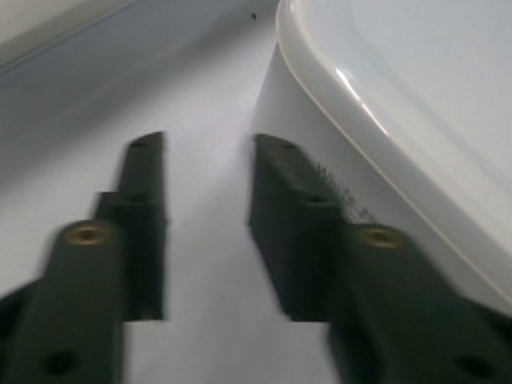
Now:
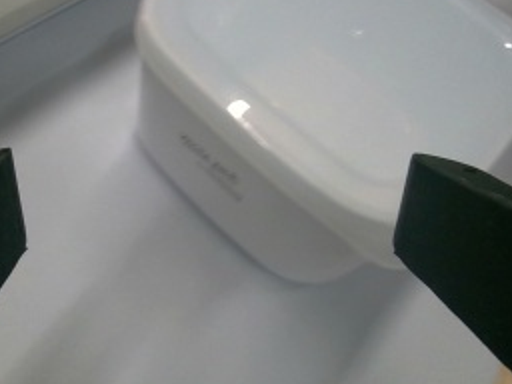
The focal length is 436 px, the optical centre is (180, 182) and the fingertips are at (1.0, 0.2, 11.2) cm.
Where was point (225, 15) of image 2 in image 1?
[395, 8]
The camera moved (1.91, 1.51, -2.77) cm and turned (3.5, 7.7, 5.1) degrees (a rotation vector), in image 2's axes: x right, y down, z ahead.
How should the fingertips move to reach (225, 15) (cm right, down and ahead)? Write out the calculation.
Match in image 1: (395, 8)
Lens distortion: small
Without the rotation = (395, 8) rotated by (-3.5, -7.7, -5.1) degrees = (309, 32)
Disparity in x = 309 - 225 = 84 px
Pixels from centre = 309 - 180 = 129 px
Depth = (focal length * move right - pixels from centre * move ahead) / disparity = (436 * 1.91 - 129 * (-2.77)) / 84 = (832.76 - (-357.33)) / 84 = 1190.09 / 84 = 14.2 cm
Right of the camera = (x - centre x) * depth / focal length = (225 - 180) * 14.2 / 436 = 1.5 cm
Down from the camera = (y - centre y) * depth / focal length = (15 - 182) * 14.2 / 436 = -5.4 cm
Offset = (right, down, depth) - fingertips = (1.5, -5.4, 14.2) - (1.0, 0.2, 11.2) = (0.5, -5.6, 3.0) cm
Between the fingers? no
